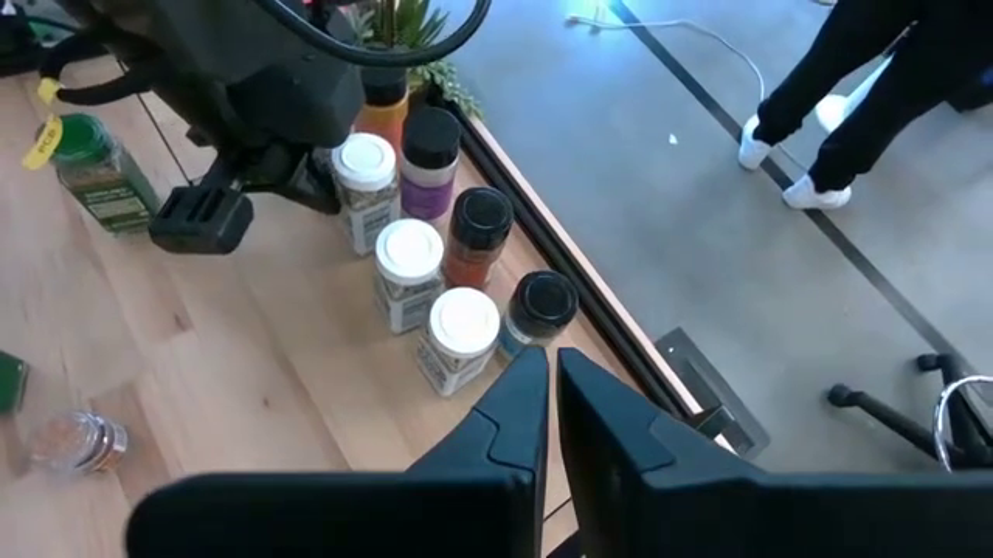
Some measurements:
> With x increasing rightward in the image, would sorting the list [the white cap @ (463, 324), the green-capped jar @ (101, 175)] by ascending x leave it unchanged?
no
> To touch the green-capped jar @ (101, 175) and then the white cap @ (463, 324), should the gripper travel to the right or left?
right
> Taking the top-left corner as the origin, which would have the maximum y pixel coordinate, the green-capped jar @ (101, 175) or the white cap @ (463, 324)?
the white cap
